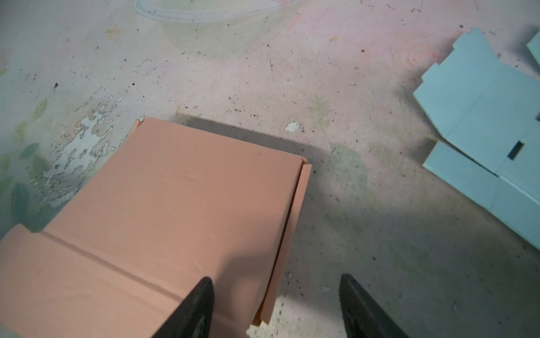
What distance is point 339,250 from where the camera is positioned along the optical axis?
0.158 m

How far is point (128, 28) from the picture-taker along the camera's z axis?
260mm

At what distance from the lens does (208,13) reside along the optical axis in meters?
0.244

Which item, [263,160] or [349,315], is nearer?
[349,315]

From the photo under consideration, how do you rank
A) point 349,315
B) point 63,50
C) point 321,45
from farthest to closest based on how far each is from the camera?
point 63,50, point 321,45, point 349,315

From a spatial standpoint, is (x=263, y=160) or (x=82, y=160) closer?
(x=263, y=160)

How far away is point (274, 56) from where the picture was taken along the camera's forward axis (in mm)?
213

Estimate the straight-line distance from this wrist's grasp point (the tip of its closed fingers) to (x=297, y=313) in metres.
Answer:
0.079

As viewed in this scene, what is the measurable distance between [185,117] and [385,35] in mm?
228

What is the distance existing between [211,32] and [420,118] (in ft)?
0.819

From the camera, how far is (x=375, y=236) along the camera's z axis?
0.513 ft

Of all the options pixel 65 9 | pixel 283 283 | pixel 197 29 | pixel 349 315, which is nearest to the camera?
pixel 349 315

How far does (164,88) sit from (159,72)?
0.025 metres

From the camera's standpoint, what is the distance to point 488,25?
18.5 cm

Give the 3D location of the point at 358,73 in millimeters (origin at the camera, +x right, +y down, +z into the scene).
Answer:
(85, -97, 193)

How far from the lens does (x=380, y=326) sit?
0.063 meters

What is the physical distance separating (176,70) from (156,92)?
0.113 ft

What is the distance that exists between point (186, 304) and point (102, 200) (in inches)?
4.00

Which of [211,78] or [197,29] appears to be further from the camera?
[197,29]

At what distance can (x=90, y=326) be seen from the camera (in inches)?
3.82

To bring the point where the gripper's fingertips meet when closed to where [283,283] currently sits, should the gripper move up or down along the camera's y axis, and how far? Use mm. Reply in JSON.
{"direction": "down", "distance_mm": 32}

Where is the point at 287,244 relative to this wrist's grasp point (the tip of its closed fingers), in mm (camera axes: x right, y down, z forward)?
(9, -11, 25)

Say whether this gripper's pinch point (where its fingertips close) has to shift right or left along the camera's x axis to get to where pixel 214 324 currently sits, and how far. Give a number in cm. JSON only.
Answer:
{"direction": "left", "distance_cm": 2.9}

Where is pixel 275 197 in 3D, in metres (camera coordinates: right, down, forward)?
(0.001, 0.012, 0.122)

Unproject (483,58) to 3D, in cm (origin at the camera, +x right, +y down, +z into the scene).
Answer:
(18.3, -9.7, 16.7)

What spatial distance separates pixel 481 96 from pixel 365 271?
0.560 ft

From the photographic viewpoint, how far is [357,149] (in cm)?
17.5
